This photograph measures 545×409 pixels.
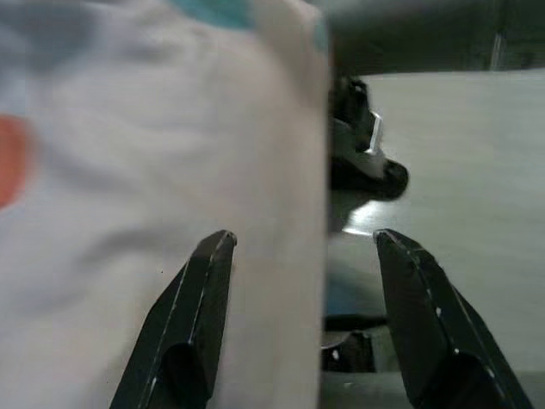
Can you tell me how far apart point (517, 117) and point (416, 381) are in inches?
38.62

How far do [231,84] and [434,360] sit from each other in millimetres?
127

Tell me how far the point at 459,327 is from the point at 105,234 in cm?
10.4

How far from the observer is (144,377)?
6.4cm

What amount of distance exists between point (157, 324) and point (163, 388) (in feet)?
0.04

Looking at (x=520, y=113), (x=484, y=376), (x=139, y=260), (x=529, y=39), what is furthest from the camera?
(x=520, y=113)

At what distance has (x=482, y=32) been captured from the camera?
0.685ft

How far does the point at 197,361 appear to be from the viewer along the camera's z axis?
0.237 ft

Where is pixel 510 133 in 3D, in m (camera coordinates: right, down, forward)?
(0.572, -0.170, 0.839)

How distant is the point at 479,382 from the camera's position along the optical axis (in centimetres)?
6.6

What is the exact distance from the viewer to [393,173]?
637mm

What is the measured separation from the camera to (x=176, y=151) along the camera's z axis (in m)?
0.13

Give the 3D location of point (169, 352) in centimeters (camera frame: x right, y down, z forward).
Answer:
(-2.0, 2.9, 6.8)

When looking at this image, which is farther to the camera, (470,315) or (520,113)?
(520,113)

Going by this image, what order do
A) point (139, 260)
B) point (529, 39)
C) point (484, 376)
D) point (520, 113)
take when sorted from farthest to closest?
1. point (520, 113)
2. point (529, 39)
3. point (139, 260)
4. point (484, 376)

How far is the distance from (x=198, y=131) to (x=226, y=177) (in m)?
0.02

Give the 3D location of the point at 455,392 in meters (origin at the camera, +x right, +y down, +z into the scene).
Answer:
(0.038, 0.039, 0.072)

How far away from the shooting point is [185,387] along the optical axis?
76 millimetres

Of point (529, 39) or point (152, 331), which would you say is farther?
point (529, 39)

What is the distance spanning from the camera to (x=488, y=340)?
68 millimetres

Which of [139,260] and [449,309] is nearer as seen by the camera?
[449,309]

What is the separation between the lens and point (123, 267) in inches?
4.48

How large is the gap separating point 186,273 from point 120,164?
63 millimetres
